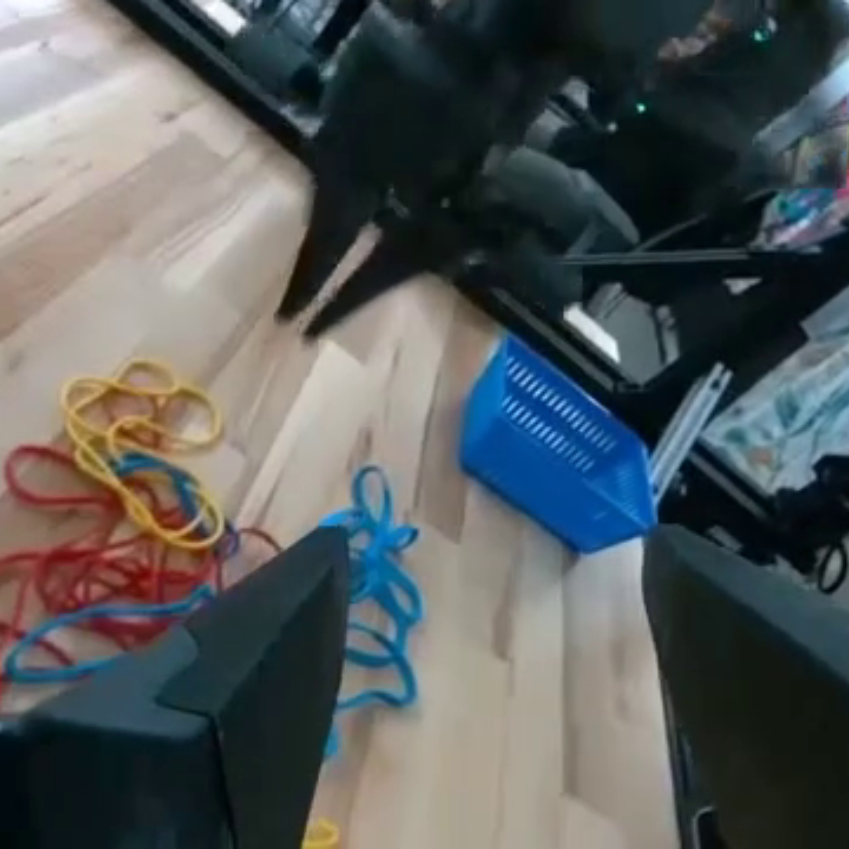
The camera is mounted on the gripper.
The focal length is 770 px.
With columns numbered from the right edge, is the column shift that would bring the blue basket at (597, 498) to the centre negative or positive?
positive
Which way, left or right, should the robot turn its wrist to bring the blue basket at (597, 498) to the middle of the picture?
right
